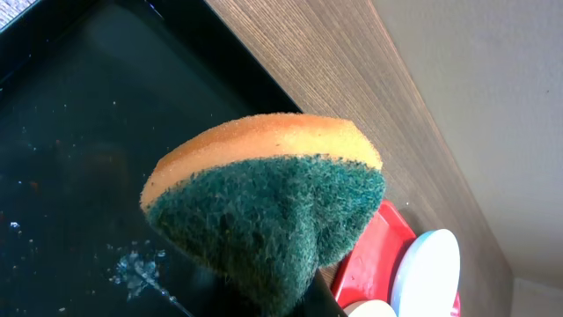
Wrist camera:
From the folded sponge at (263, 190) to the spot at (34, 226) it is 15.8 cm.
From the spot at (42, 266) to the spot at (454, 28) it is 46.5 cm.
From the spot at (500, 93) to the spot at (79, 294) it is 53.1 cm.
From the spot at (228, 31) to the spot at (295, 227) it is 16.3 cm.
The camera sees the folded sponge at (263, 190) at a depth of 6.4 cm.
